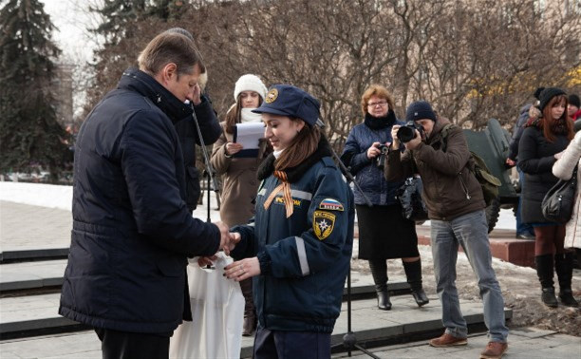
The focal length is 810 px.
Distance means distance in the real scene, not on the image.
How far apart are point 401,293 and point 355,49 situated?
778cm

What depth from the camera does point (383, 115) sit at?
6898 millimetres

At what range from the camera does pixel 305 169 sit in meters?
3.53

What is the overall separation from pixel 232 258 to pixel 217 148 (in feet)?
8.30

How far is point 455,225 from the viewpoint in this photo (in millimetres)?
6016

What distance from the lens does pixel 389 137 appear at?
22.7ft

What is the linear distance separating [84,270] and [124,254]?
0.17 m

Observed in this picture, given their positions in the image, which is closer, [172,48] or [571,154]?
[172,48]

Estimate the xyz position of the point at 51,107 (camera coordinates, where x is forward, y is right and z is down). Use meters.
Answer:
(41.94, -12.38, -3.72)

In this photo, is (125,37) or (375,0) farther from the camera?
(125,37)

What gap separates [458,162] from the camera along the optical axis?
586 centimetres

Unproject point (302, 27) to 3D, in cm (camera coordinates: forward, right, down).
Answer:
(1470, 22, -277)

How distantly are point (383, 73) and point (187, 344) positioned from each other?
12.9 metres

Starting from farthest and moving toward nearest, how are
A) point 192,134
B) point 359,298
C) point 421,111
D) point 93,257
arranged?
point 359,298 > point 421,111 > point 192,134 > point 93,257

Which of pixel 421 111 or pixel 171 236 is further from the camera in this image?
pixel 421 111

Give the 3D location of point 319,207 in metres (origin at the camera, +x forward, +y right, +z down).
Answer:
(3.43, 0.12, 0.12)

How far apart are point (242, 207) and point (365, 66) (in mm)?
9339

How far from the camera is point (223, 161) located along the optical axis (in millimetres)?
6086

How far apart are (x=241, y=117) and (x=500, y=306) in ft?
7.89

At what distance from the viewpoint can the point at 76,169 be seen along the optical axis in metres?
3.13

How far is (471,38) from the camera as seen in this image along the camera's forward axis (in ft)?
49.8

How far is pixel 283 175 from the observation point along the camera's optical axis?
358 centimetres

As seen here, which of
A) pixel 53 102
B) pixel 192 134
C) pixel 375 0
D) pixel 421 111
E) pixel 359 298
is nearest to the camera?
pixel 192 134
